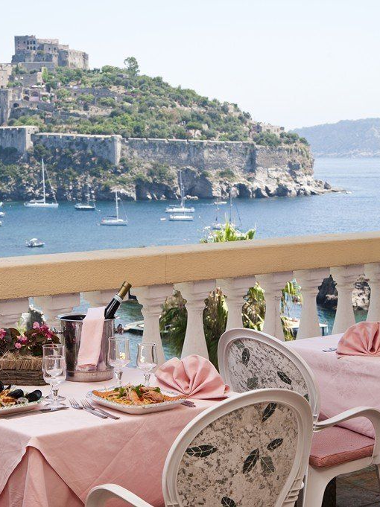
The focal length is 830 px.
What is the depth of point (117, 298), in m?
3.006
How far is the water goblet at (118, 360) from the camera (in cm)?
281.4
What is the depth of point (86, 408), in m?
2.635
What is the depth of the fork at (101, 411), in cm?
260.9
